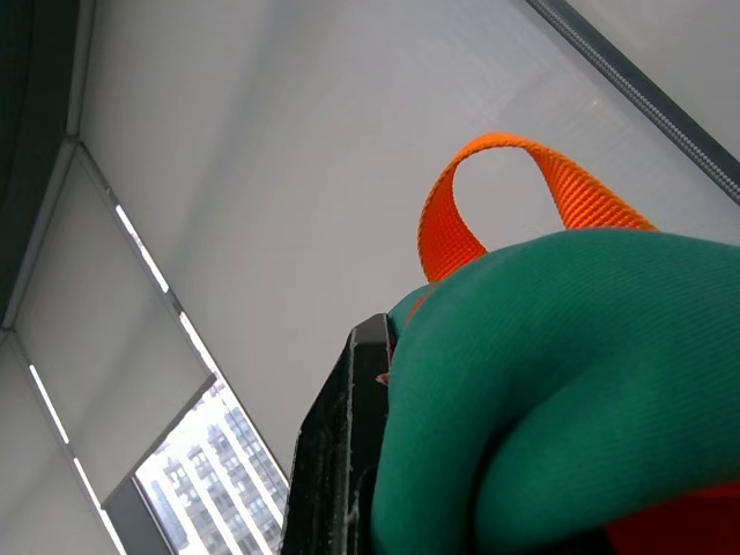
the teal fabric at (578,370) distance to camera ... 0.054 m
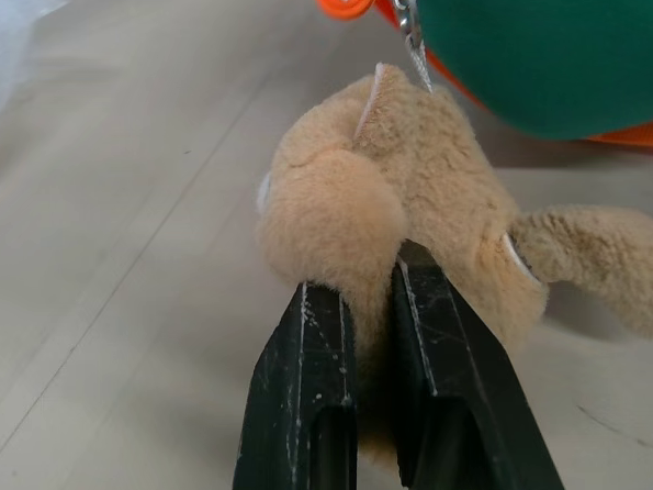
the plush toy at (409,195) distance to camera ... 0.102 m
